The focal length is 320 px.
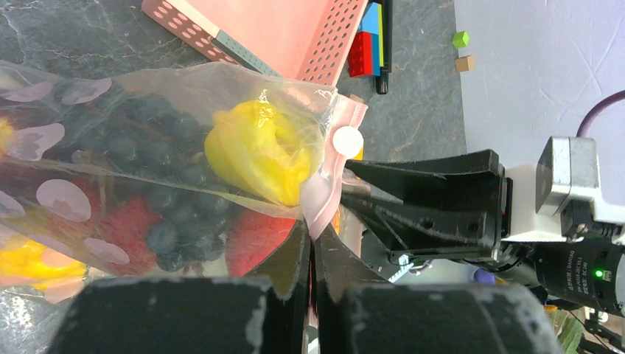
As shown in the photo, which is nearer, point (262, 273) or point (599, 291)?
point (262, 273)

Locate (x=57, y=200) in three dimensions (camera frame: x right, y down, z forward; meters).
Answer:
(-0.175, 0.015, 0.213)

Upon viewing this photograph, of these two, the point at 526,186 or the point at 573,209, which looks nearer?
the point at 573,209

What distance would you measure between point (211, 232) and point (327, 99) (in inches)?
4.11

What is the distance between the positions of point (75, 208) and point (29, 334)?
0.16 meters

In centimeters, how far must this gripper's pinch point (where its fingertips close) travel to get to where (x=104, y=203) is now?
15.1

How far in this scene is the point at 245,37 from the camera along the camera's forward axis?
1.270ft

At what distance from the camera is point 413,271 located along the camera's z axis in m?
0.67

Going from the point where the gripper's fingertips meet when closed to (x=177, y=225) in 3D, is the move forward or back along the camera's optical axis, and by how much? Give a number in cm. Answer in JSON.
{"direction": "forward", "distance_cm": 4.8}

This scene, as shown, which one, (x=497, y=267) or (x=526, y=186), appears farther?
(x=497, y=267)

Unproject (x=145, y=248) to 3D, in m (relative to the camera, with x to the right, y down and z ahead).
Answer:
(-0.110, 0.045, 0.202)

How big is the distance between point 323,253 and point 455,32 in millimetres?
792

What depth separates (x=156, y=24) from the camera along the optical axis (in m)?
0.33

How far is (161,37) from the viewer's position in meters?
0.33

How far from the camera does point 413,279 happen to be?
2.200 ft

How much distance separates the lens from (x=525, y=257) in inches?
10.52

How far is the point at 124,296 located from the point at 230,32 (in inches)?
15.64

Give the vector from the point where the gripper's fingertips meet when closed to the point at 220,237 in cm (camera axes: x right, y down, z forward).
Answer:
(-5.6, 1.7, 4.1)

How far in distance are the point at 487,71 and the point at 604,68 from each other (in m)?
0.21

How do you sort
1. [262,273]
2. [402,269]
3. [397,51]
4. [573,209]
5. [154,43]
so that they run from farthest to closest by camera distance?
[402,269] → [397,51] → [154,43] → [573,209] → [262,273]

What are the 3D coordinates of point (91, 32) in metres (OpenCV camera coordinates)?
(-0.209, -0.134, 0.291)

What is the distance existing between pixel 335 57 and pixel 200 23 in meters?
0.17

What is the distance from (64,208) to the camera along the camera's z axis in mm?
213

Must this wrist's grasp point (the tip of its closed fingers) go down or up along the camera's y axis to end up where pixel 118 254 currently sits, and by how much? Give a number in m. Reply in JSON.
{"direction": "down", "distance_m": 0.032}

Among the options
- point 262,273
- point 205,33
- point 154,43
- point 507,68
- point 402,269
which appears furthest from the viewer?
point 507,68

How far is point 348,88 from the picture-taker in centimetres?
51.2

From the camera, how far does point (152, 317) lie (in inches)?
1.22
